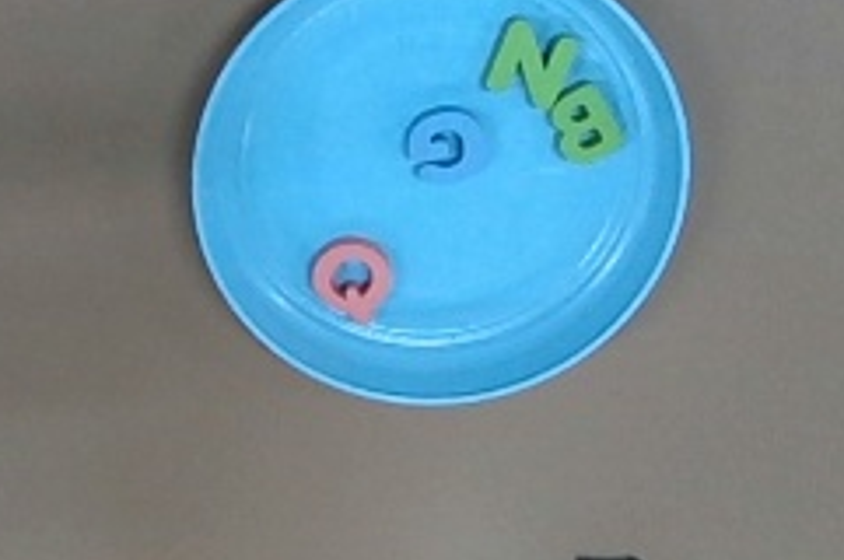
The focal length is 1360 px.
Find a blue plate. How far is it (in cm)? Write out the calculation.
Location: (446, 141)
Edges: (194, 171), (688, 171)
Size in pixels = 688 − 194 = 494 px
Actual size ≈ 19.7 cm
Distance from the camera = focal length × actual size / size in pixels = 1360 × 19.7 / 494 = 54.2 cm
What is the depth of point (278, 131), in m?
0.549
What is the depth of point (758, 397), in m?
0.594
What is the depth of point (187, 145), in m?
0.559
